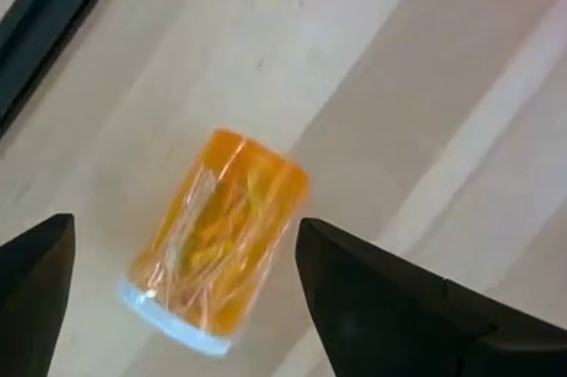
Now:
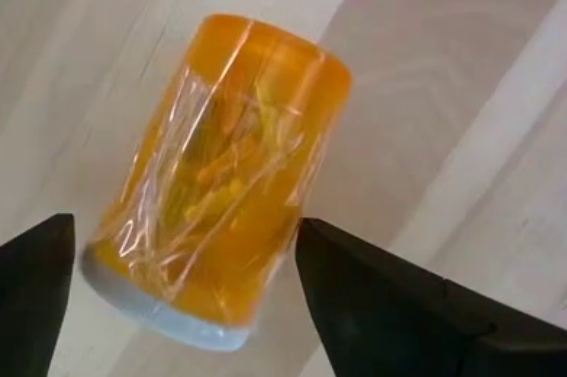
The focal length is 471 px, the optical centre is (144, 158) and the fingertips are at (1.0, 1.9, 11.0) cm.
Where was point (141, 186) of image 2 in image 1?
[167, 240]
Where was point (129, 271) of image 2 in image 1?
[154, 295]
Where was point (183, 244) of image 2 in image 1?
[192, 279]
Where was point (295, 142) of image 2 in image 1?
[269, 220]
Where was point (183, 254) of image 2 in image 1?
[192, 286]
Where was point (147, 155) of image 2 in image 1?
[172, 219]
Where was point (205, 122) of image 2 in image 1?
[212, 200]
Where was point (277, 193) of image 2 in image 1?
[255, 253]
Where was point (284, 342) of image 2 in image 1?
[255, 356]
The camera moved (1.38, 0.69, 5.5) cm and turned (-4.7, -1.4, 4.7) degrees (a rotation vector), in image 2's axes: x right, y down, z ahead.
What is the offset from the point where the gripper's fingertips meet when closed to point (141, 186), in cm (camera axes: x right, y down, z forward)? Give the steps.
Same point in image 1: (167, 240)
Lens distortion: small
Without the rotation = (167, 240) rotated by (4.7, 1.4, -4.7) degrees = (183, 198)
Parallax in x = 183 − 141 = 42 px
Pixels from centre = 183 − 144 = 39 px
Depth = (focal length × move right − pixels from centre × move ahead) / parallax = (471 × 1.38 − 39 × 5.5) / 42 = (649.98 − 214.5) / 42 = 435.48 / 42 = 10.4 cm
Right of the camera = (x − centre x) × depth / focal length = (141 − 144) × 10.4 / 471 = -0.1 cm
Down from the camera = (y − centre y) × depth / focal length = (186 − 158) × 10.4 / 471 = 0.6 cm
From the fingertips = (right, down, depth) − fingertips = (-0.1, 0.6, 10.4) − (1.0, 1.9, 11.0) = (-1.1, -1.3, -0.6) cm
Would the fingertips close on that exact spot? maybe
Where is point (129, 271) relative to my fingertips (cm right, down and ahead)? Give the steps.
Same point in image 1: (154, 295)
Lens distortion: small
Without the rotation = (154, 295) rotated by (4.7, 1.4, -4.7) degrees = (175, 252)
Parallax in x = 175 − 129 = 46 px
Pixels from centre = 175 − 144 = 31 px
Depth = (focal length × move right − pixels from centre × move ahead) / parallax = (471 × 1.38 − 31 × 5.5) / 46 = (649.98 − 170.5) / 46 = 479.48 / 46 = 10.4 cm
Right of the camera = (x − centre x) × depth / focal length = (129 − 144) × 10.4 / 471 = -0.3 cm
Down from the camera = (y − centre y) × depth / focal length = (271 − 158) × 10.4 / 471 = 2.5 cm
From the fingertips = (right, down, depth) − fingertips = (-0.3, 2.5, 10.4) − (1.0, 1.9, 11.0) = (-1.3, 0.6, -0.6) cm
Would the fingertips close on that exact spot? yes
